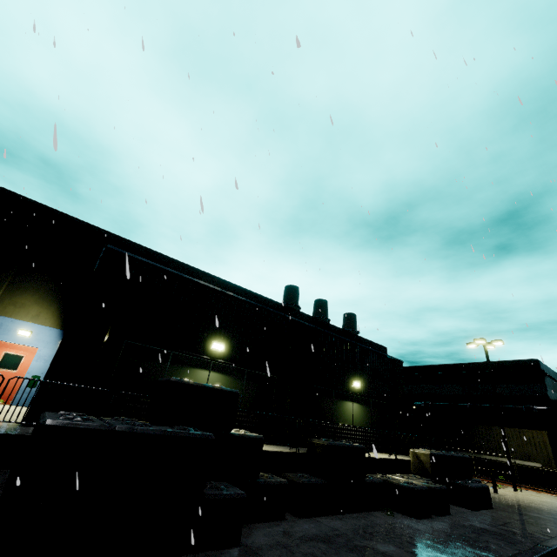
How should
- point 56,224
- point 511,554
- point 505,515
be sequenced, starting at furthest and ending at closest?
point 56,224 > point 505,515 > point 511,554

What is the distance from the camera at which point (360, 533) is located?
6934 mm

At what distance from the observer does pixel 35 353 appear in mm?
13156

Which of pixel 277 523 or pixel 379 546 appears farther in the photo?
pixel 277 523

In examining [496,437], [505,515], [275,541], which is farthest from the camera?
[496,437]

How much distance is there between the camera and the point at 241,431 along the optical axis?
296 inches

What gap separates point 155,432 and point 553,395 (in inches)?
1582

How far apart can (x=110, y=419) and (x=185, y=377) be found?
3.46 metres

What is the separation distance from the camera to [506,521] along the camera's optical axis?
1010 cm

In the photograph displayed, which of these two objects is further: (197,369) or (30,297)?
(30,297)

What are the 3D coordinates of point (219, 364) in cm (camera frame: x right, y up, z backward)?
(-217, -316, -1028)

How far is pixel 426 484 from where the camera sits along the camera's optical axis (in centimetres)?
1020

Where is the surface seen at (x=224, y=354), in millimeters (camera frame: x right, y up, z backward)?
(-1995, -2839, -10383)

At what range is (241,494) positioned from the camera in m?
5.76

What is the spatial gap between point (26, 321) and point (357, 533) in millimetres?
15868

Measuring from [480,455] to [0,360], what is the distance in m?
35.5

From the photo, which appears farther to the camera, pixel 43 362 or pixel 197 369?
pixel 43 362

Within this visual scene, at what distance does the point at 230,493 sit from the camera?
5.66m

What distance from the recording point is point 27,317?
43.5 ft

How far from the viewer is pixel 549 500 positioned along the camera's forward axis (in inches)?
643

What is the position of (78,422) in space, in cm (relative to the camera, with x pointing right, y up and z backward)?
(-325, -234, -453)

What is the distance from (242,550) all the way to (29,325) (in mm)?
14033

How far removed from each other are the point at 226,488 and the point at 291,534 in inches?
76.9
